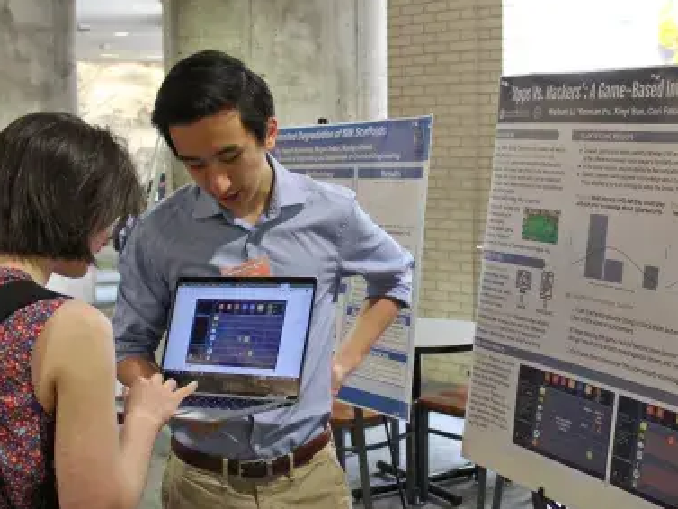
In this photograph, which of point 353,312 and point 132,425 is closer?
point 132,425

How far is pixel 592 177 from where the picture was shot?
2238mm

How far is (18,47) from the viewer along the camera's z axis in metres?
13.9

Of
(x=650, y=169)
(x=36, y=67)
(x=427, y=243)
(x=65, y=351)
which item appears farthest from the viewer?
(x=36, y=67)

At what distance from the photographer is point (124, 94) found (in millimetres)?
25298

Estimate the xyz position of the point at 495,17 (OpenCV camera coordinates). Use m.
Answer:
(1.02, -1.55, 6.69)

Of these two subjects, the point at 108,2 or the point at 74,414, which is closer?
the point at 74,414

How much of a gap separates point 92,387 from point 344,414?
322 cm

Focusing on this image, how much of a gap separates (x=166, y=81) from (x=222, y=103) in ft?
0.43

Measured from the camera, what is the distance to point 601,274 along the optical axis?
7.20 feet

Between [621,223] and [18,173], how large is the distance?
4.15ft

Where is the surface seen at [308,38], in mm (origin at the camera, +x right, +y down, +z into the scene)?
(-233, -1673, 8048)

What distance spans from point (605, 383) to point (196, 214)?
93 centimetres

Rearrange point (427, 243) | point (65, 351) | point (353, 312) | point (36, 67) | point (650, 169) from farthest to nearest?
point (36, 67)
point (427, 243)
point (353, 312)
point (650, 169)
point (65, 351)

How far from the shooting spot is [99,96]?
25.2 meters

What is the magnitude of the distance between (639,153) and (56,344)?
1317 millimetres

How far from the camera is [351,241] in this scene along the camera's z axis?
7.16ft

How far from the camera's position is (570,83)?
91.4 inches

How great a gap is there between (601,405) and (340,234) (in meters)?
0.67

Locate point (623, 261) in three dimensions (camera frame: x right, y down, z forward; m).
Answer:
(0.60, 0.01, 2.14)

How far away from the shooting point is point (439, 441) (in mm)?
5895

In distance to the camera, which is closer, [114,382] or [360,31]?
[114,382]

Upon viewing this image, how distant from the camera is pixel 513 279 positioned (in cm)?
245
